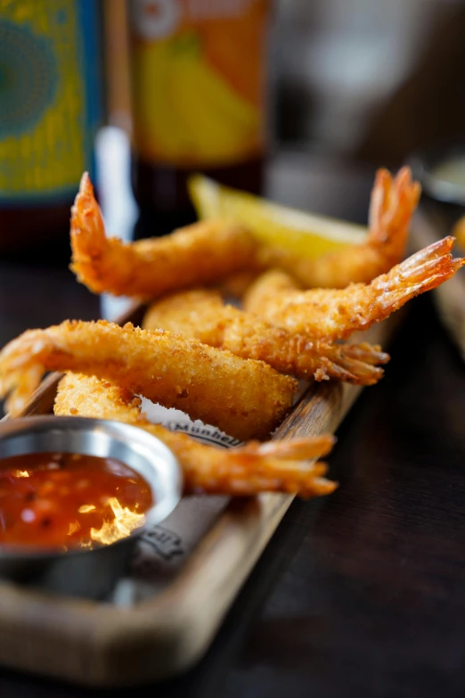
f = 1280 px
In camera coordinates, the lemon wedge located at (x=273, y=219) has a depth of 54.7 centimetres.
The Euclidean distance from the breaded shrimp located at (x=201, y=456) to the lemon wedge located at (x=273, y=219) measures 20.1 centimetres.
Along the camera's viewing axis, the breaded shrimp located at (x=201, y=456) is 36.6 centimetres out.
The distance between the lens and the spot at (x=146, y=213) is 63.5 centimetres.
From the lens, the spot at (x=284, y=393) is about 42.1 centimetres away.
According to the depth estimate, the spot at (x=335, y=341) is 43.5 centimetres from the camera.
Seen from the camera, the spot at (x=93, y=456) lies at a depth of 37.2 centimetres.
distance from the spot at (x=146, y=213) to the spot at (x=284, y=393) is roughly 23.6 centimetres
